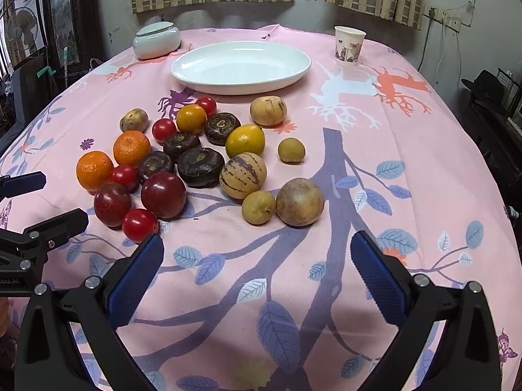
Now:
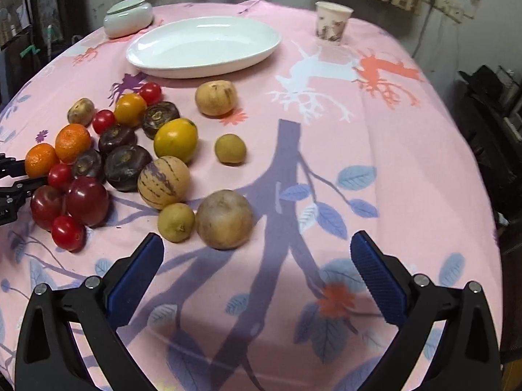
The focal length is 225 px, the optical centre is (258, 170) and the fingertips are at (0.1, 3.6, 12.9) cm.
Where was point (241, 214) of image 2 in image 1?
[318, 193]
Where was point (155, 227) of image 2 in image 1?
[237, 213]
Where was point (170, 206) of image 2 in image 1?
[255, 192]
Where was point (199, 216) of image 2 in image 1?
[283, 198]
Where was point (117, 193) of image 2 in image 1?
[191, 189]
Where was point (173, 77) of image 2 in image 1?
[221, 93]
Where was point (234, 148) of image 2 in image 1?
[297, 148]
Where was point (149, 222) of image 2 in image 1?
[229, 210]
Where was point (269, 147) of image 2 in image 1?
[320, 149]
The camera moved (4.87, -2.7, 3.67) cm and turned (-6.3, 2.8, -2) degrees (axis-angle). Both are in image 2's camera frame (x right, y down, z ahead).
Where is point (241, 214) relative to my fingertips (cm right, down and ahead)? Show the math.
In image 1: (318, 193)
Lens distortion: small
With the camera's turn undone = (318, 193) rotated by (6.3, -2.8, 2) degrees = (306, 170)
Shift in x = 306 - 241 = 65 px
Pixels from centre = 306 - 258 = 48 px
Depth = (focal length · move right - pixels from centre · move ahead) / shift = (225 · 4.87 - 48 · 3.67) / 65 = (1095.75 - 176.16) / 65 = 919.59 / 65 = 14.1 cm
Right of the camera = (x - centre x) · depth / focal length = (241 - 258) · 14.1 / 225 = -1.1 cm
Down from the camera = (y - centre y) · depth / focal length = (214 - 170) · 14.1 / 225 = 2.8 cm
From the fingertips = (right, down, depth) - fingertips = (-1.1, 2.8, 14.1) - (0.1, 3.6, 12.9) = (-1.2, -0.8, 1.2) cm
Between the fingers? maybe
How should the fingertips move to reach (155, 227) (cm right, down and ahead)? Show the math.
In image 1: (237, 213)
Lens distortion: too large to triangulate
Depth by eye ≈ 15.4 cm
Right of the camera ≈ -7.9 cm
Down from the camera ≈ 4.4 cm
From the fingertips = (right, down, depth) - fingertips = (-7.9, 4.4, 15.4) - (0.1, 3.6, 12.9) = (-8.0, 0.8, 2.5) cm
Between the fingers? no
